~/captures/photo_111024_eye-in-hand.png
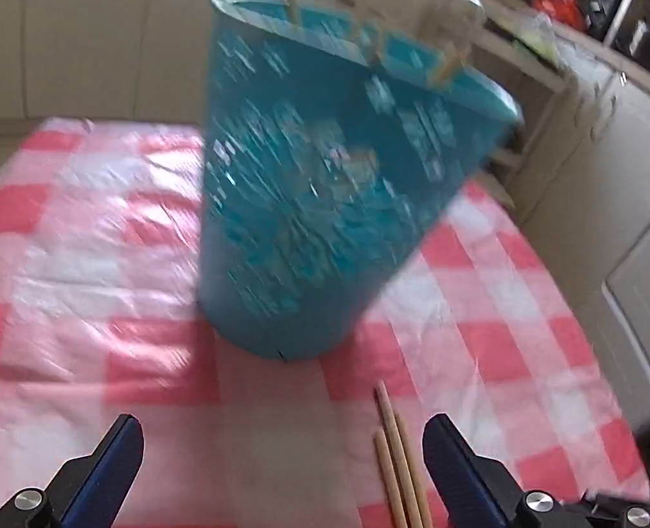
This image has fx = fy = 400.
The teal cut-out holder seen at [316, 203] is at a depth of 5.2 inches.
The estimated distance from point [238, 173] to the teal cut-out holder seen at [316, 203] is 1.2 inches.
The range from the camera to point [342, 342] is 9.1 inches.
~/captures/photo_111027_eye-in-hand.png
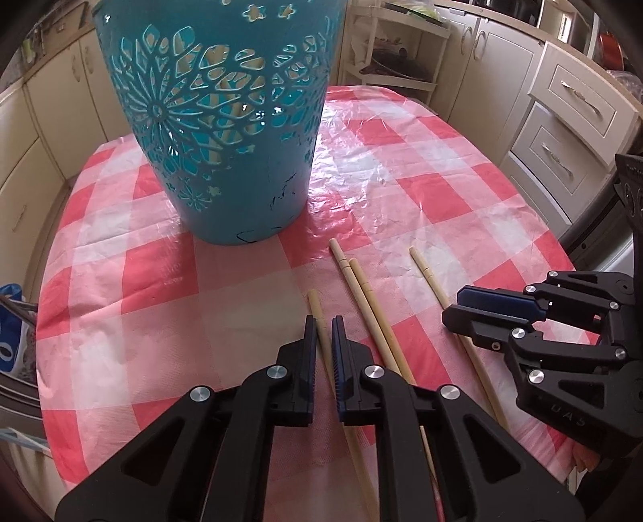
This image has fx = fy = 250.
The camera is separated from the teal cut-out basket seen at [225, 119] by 3.1 inches.
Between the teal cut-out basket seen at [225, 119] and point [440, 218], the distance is 6.8 inches.
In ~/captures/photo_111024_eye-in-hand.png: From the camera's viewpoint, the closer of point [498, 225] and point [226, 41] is point [226, 41].
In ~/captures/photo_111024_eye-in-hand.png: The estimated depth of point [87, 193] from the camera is 9.5 inches.
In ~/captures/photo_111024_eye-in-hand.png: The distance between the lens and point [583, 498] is 6.1 inches.
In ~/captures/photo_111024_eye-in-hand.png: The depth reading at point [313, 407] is 7.6 inches.
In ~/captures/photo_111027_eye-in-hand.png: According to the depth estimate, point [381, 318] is 5.3 inches from the camera.
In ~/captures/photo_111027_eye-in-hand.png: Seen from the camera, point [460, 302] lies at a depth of 5.4 inches.
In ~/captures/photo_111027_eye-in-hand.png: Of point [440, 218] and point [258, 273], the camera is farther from point [440, 218].
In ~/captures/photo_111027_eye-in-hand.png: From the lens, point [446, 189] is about 8.1 inches away.
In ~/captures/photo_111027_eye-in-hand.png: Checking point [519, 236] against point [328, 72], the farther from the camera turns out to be point [519, 236].
